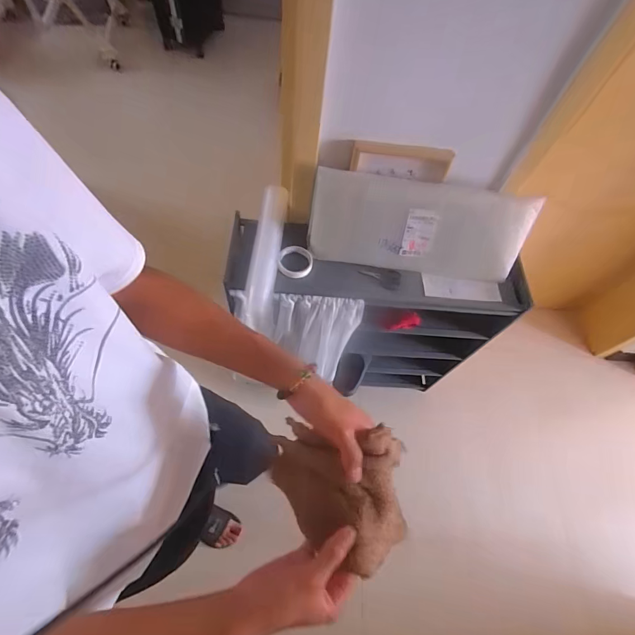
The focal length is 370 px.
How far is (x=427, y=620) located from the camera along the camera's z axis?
184.4cm

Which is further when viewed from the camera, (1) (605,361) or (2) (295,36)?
(1) (605,361)

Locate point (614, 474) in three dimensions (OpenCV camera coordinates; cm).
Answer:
(147.7, 78.0, 183.5)

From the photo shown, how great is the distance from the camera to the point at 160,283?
0.425 metres

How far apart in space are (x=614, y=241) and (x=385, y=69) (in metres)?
1.206

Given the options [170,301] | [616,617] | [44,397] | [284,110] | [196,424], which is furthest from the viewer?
[616,617]

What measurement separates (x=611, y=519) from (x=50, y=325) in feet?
7.999

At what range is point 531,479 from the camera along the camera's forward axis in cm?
196.4

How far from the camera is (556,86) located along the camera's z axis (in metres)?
0.744

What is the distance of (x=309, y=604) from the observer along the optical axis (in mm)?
374

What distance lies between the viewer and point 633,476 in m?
1.815

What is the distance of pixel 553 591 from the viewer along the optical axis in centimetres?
186.7

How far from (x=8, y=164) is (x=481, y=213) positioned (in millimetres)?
851

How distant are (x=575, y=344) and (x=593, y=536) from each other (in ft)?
3.107

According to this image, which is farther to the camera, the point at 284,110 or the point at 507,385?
the point at 507,385

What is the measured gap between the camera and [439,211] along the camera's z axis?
86.2 cm

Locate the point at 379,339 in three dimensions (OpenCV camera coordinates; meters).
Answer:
(0.218, 0.075, 1.290)

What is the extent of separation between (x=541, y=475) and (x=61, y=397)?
2349 millimetres

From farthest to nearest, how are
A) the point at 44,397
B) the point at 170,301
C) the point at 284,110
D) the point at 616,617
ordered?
1. the point at 616,617
2. the point at 284,110
3. the point at 170,301
4. the point at 44,397

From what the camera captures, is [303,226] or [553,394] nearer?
[303,226]

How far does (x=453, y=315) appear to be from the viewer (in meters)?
1.024

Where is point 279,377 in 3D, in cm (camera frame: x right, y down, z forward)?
(-4.3, 6.8, 42.1)

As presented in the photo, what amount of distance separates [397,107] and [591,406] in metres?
1.776
